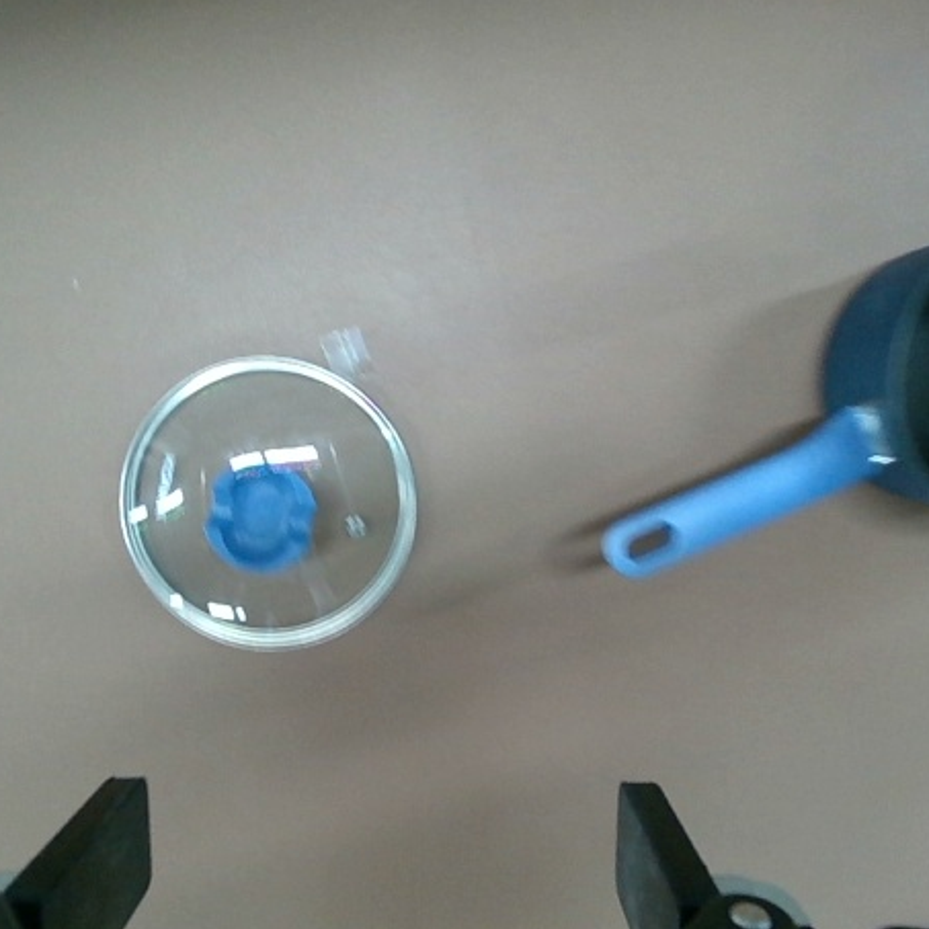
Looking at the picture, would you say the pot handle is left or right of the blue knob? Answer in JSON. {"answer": "right"}
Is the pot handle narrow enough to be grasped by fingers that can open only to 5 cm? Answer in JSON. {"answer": true}
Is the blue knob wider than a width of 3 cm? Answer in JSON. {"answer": true}
